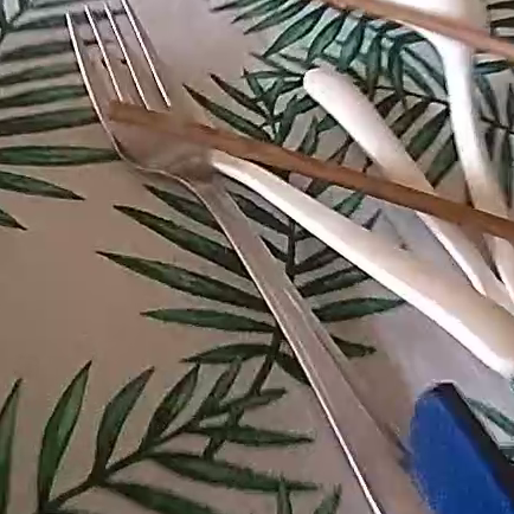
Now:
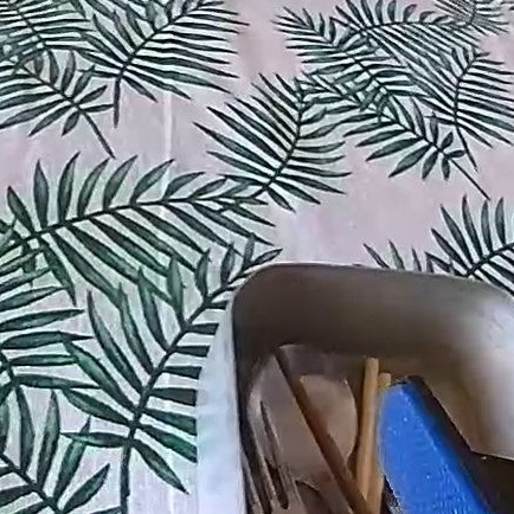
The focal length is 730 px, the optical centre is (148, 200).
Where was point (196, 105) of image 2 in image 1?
out of view
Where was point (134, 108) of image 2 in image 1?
out of view
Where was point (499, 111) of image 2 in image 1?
out of view
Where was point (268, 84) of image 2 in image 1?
out of view
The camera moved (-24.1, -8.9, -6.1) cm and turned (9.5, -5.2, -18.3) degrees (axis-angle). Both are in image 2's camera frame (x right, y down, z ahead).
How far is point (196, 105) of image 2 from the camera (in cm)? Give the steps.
Same point in image 1: out of view, so can't triangulate
Depth ≈ 38.6 cm
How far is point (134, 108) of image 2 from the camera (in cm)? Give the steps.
Same point in image 1: out of view, so can't triangulate
Depth ≈ 37.6 cm
